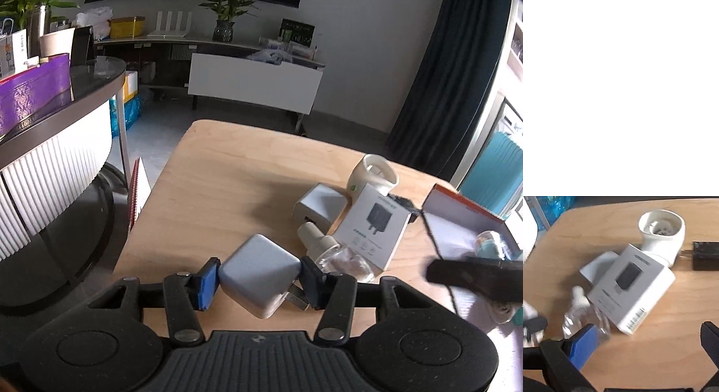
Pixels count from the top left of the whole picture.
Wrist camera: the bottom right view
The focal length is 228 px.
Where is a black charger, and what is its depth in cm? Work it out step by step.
Location: (710, 255)
Edge pixels: (710, 241), (710, 271)
Size in the image = 271 − 241 = 30 px
Actual size ≈ 3.6 cm
Depth = focal length × actual size / size in the image = 228 × 3.6 / 30 = 27.4 cm
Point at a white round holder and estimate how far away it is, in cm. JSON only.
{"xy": [662, 235], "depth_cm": 24.3}
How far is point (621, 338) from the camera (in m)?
0.227
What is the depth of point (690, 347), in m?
0.205
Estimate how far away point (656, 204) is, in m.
0.399
